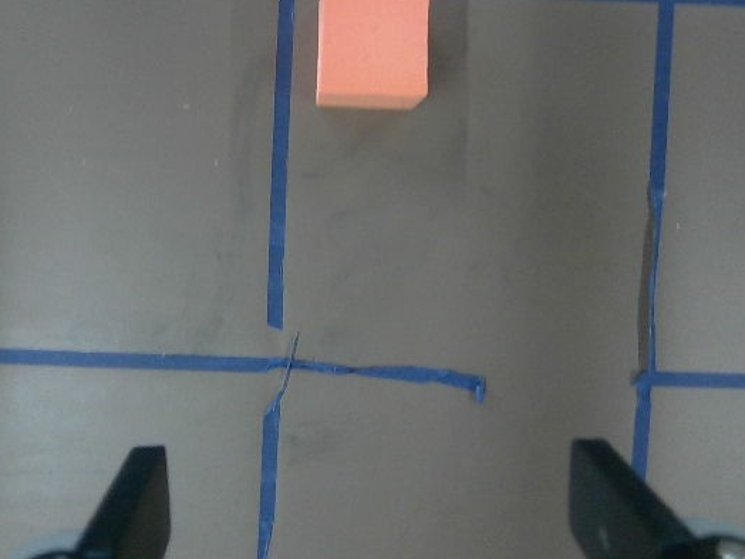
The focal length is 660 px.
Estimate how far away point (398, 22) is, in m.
0.349
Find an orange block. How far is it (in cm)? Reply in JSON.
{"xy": [374, 14], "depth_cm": 34.9}
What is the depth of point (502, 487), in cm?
41.9
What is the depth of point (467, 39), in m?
0.404
